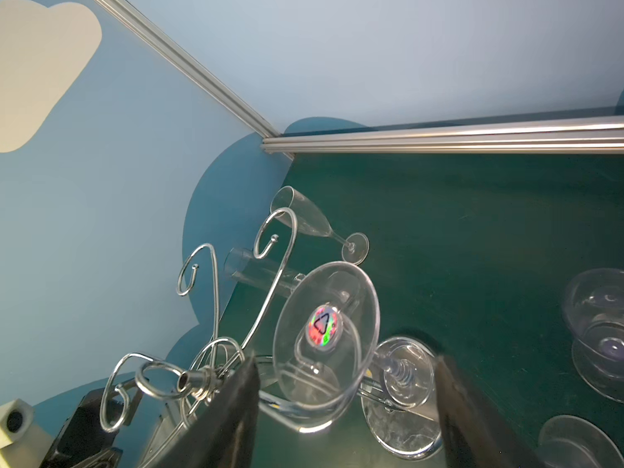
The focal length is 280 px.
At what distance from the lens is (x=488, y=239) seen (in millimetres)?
409

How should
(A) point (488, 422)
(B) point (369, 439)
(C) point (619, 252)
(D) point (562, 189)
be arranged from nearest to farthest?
(A) point (488, 422) → (C) point (619, 252) → (D) point (562, 189) → (B) point (369, 439)

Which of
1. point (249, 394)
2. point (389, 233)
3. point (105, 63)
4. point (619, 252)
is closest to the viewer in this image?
point (249, 394)

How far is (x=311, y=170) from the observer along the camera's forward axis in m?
0.799

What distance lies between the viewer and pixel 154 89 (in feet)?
2.263

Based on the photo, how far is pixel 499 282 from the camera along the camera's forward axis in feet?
1.252

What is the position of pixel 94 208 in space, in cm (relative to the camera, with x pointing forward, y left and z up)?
(67.3, 47.8, 5.7)

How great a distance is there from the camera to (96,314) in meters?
0.720

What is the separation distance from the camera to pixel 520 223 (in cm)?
38.5

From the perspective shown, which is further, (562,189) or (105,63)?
(105,63)

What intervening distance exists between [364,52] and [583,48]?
0.900 ft

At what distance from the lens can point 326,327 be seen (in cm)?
15.4

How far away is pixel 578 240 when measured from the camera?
332 mm

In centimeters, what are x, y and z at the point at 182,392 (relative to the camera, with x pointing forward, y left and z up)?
(20.8, 8.5, -9.8)

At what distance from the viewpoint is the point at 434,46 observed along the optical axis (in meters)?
0.348

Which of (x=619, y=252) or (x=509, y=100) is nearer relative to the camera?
(x=619, y=252)

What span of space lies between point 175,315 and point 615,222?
0.934m

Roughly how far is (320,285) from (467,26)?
13.67 inches

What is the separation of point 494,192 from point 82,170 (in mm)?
820

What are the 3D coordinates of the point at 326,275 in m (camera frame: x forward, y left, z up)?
(0.170, -0.010, -0.022)

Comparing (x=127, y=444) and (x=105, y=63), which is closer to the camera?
(x=105, y=63)

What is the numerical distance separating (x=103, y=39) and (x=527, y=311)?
91.3 cm

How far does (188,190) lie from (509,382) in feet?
2.555
